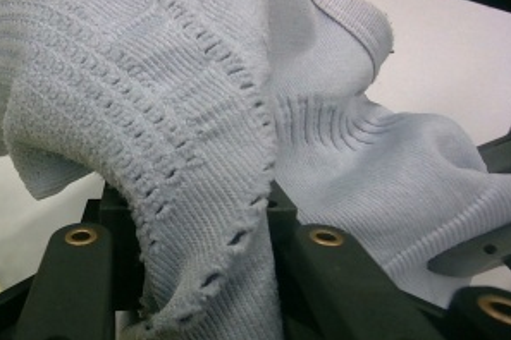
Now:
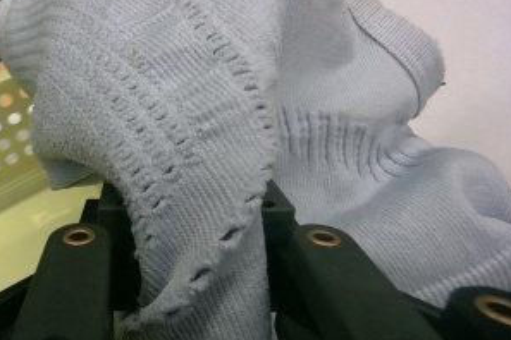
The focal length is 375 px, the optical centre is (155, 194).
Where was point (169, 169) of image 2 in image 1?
moved
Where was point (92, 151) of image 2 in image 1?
moved
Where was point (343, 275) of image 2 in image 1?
on the gripper
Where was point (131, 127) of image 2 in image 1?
moved
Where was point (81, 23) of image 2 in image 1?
moved
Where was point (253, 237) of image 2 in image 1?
moved
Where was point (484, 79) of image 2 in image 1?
hidden
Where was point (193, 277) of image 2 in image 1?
moved
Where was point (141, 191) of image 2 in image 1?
moved
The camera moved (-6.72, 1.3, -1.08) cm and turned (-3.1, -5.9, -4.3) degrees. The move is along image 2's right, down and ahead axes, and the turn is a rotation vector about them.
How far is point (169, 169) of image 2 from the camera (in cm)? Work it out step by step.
Match in image 1: it moved, so can't triangulate
Depth by eye ≈ 7.7 cm
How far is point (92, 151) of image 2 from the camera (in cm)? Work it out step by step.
Match in image 1: it moved, so can't triangulate
Depth by eye ≈ 8.5 cm
